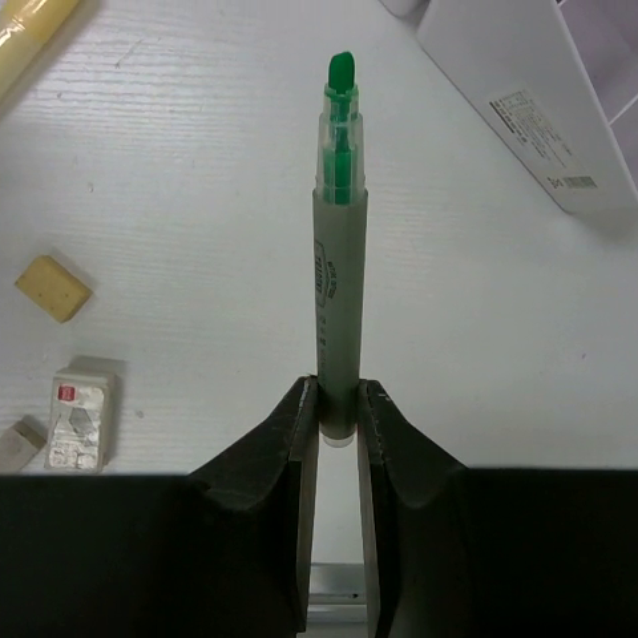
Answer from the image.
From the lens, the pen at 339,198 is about 10 cm away.
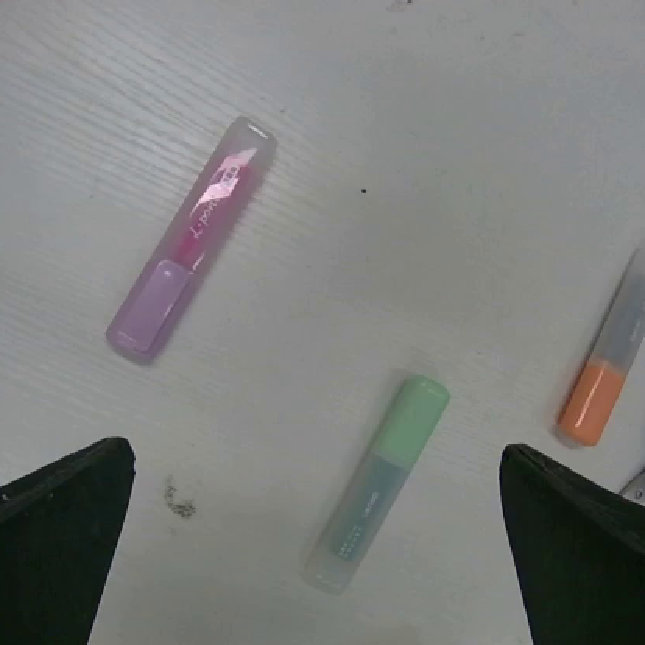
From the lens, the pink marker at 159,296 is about 26 cm away.
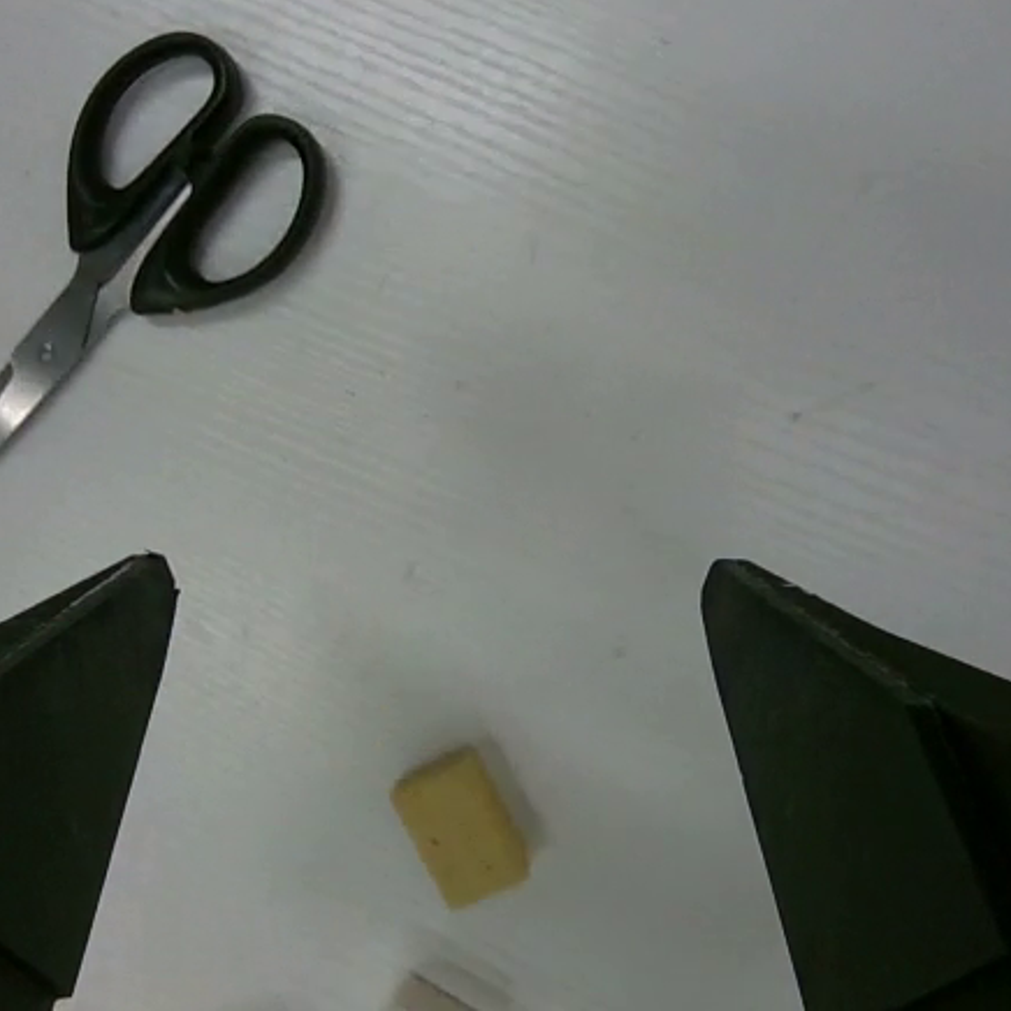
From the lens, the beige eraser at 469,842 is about 22 cm away.
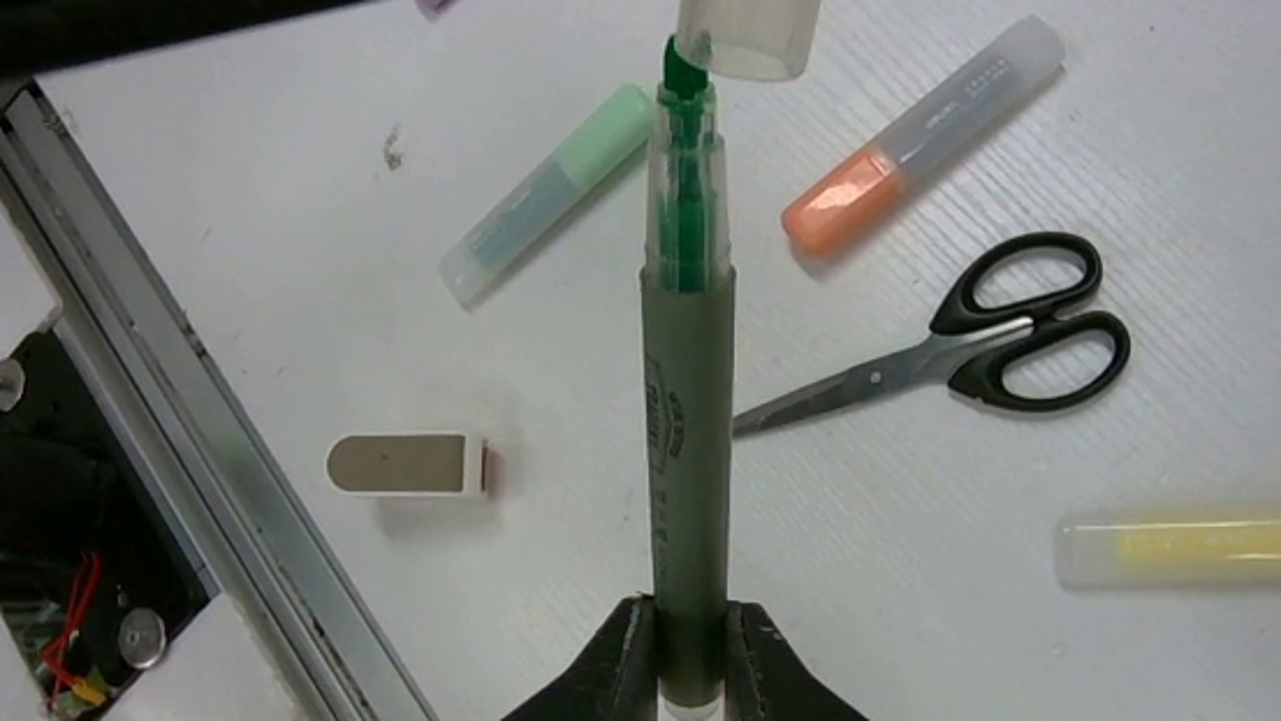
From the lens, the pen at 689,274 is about 10 cm away.
